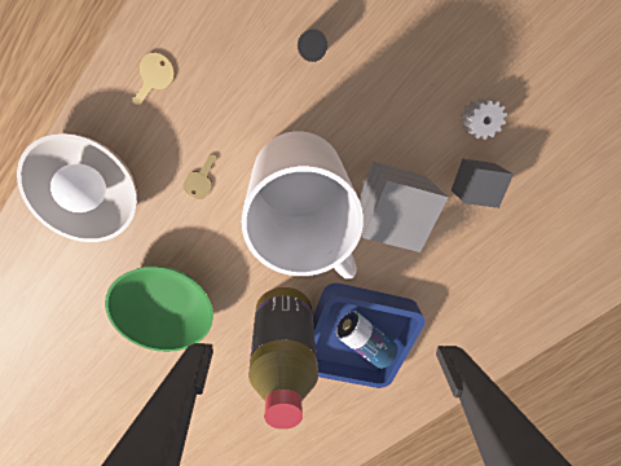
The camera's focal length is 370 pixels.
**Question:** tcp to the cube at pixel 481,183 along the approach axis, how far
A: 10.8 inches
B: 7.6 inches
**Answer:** B

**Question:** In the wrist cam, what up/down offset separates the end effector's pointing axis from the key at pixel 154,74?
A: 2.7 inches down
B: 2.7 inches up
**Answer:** B

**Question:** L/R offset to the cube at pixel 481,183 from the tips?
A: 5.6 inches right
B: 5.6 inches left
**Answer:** A

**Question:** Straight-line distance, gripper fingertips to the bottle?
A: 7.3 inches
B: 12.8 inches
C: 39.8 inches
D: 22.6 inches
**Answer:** A

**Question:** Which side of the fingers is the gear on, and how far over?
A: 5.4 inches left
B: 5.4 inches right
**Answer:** B

